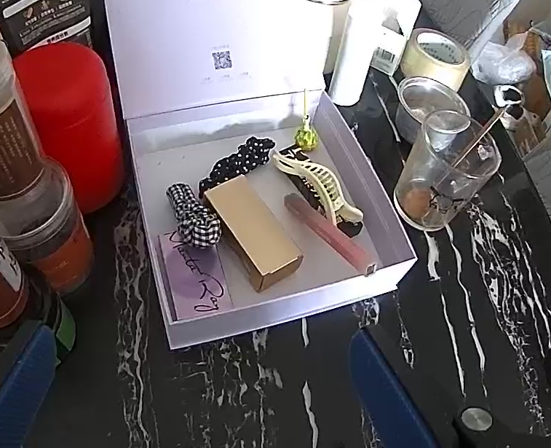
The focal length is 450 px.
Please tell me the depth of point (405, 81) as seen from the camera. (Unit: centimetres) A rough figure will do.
53 cm

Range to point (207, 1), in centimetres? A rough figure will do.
44 cm

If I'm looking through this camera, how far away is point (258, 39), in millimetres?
458 mm

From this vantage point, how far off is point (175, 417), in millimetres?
338 mm

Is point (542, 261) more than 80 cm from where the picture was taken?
No

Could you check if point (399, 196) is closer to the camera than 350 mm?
No

